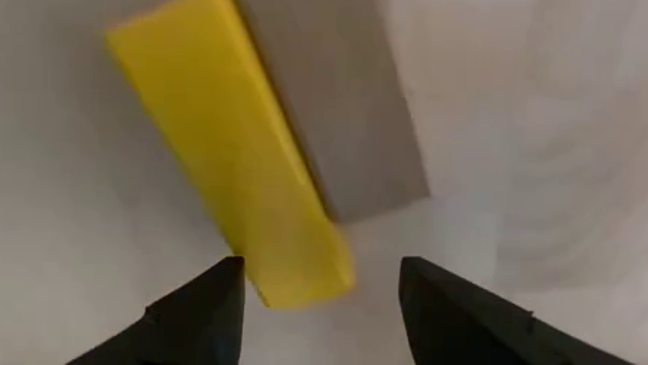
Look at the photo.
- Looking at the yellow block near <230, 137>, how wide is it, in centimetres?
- 2.1 cm.
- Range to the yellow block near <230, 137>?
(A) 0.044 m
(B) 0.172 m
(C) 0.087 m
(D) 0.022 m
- (C)
